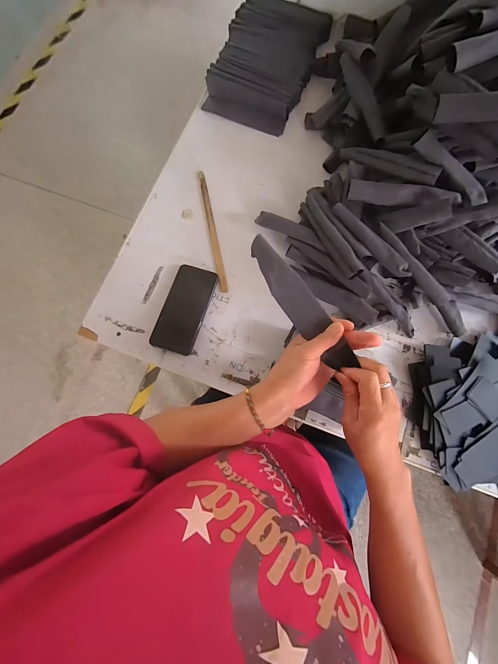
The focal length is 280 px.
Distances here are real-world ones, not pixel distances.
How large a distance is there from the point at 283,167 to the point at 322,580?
66.2 centimetres

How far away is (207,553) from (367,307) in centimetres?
41.2

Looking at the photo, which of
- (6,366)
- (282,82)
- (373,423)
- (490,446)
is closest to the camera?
(373,423)

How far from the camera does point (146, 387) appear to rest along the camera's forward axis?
130.1 cm

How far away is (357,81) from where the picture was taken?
1.573ft

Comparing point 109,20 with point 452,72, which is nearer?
point 452,72

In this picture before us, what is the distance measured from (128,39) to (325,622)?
255.9cm

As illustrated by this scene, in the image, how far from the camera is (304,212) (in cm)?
53.1

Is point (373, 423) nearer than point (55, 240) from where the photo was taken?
Yes

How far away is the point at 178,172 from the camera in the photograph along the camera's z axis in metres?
0.575

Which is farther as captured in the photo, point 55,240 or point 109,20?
point 109,20

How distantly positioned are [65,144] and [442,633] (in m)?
2.110

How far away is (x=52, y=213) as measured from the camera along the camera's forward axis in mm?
1427

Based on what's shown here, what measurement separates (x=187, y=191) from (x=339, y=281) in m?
0.366

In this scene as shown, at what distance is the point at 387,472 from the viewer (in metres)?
0.320

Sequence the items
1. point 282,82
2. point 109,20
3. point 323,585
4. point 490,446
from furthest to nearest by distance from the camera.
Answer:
point 109,20
point 282,82
point 490,446
point 323,585

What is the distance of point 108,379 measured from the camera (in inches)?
50.49

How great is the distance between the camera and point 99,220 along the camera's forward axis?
1.539 meters

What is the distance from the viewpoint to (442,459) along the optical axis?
45.6 cm

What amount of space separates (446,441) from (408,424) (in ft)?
0.198

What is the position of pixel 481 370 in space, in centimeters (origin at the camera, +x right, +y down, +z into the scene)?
(40.0, 6.3, 45.6)

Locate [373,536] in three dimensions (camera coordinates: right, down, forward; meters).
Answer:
(0.155, 0.248, 0.345)

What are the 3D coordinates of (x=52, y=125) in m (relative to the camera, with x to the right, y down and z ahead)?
(-1.038, -1.110, 1.485)
